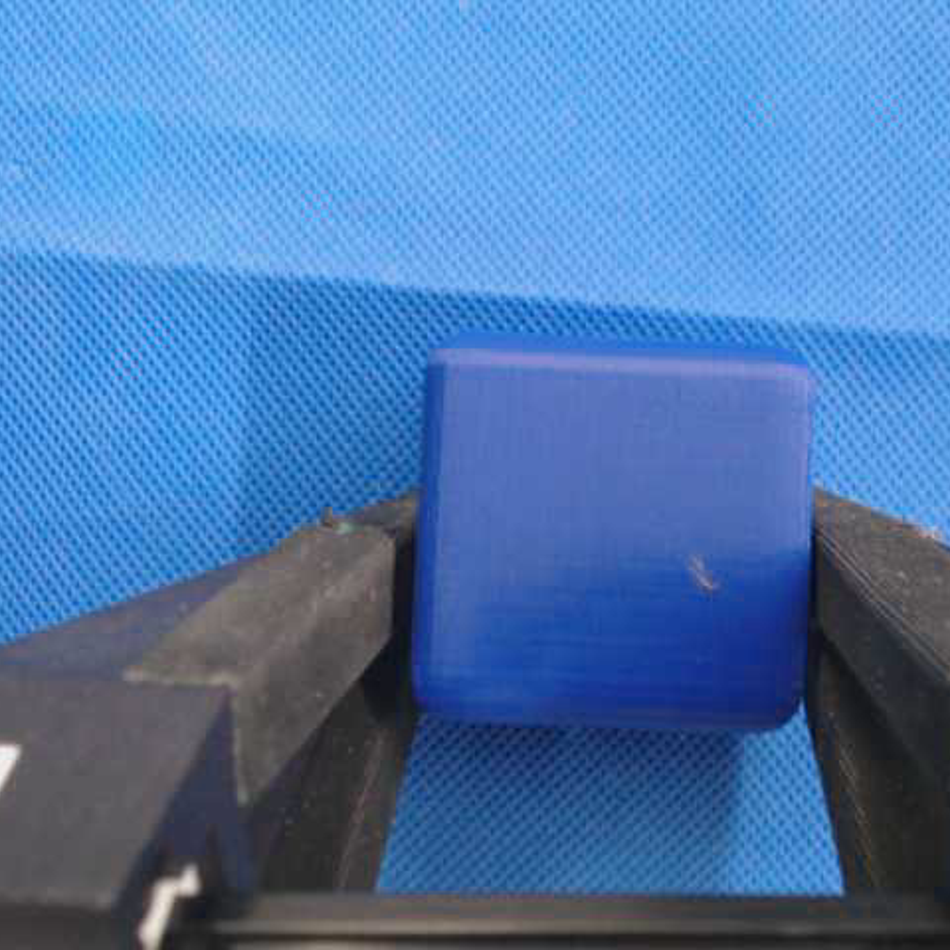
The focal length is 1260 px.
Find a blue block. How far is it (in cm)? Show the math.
Pixel: (614, 543)
Endpoints: (420, 526), (808, 544)
Size in pixels = sqrt((808 - 420)^2 + (544 - 526)^2) = 388 px
Real size ≈ 4.2 cm
Distance from the camera = focal length * real size / size in pixels = 1260 * 4.2 / 388 = 13.6 cm
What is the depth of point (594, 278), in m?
0.17
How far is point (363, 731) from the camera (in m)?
0.14
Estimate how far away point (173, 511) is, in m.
0.17
